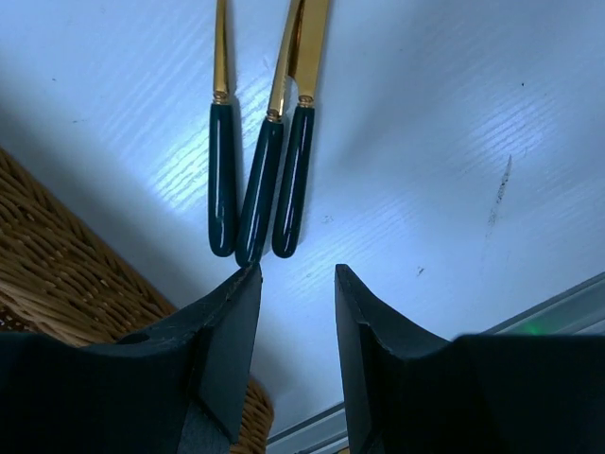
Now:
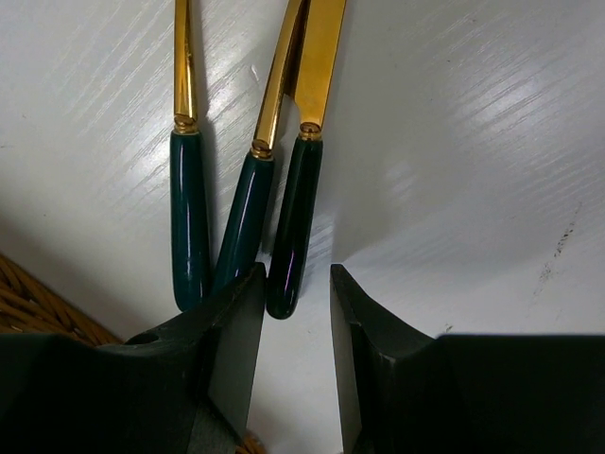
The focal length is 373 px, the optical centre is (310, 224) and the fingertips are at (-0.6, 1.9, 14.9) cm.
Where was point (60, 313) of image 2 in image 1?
[109, 258]
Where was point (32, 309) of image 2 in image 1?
[88, 251]
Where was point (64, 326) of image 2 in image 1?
[112, 269]
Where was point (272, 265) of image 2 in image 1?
[279, 207]
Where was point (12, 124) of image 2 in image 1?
[91, 102]
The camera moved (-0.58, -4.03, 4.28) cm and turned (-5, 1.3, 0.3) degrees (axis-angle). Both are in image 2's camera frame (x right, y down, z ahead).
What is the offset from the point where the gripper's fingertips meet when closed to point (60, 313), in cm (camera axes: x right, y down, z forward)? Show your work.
Same point in image 1: (109, 258)
Lens distortion: small
Corrected for the turn = (109, 258) rotated by (5, -1.3, -0.3) degrees = (99, 227)
Disparity in y = 227 - 313 = -86 px
Pixels from centre = 227 - 224 = 3 px
Depth = (focal length * move down - pixels from centre * move ahead) / disparity = (373 * (-4.03) - 3 * 4.28) / (-86) = (-1503.19 - 12.84) / (-86) = -1516.03 / (-86) = 17.6 cm
Right of the camera ≈ -12.0 cm
Down from the camera ≈ 4.3 cm
Offset = (right, down, depth) - fingertips = (-12.0, 4.3, 17.6) - (-0.6, 1.9, 14.9) = (-11.4, 2.4, 2.7) cm
Would closing now pinch that exact spot? no
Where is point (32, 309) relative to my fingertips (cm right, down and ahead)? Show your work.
Same point in image 1: (88, 251)
Lens distortion: small
Corrected for the turn = (88, 251) rotated by (5, -1.3, -0.3) degrees = (77, 220)
Disparity in y = 220 - 309 = -89 px
Pixels from centre = 220 - 224 = -4 px
Depth = (focal length * move down - pixels from centre * move ahead) / disparity = (373 * (-4.03) - (-4) * 4.28) / (-89) = (-1503.19 - (-17.12)) / (-89) = -1486.07 / (-89) = 16.7 cm
Right of the camera ≈ -12.7 cm
Down from the camera ≈ 3.9 cm
Offset = (right, down, depth) - fingertips = (-12.7, 3.9, 16.7) - (-0.6, 1.9, 14.9) = (-12.1, 2.0, 1.8) cm
Would closing now pinch that exact spot? no
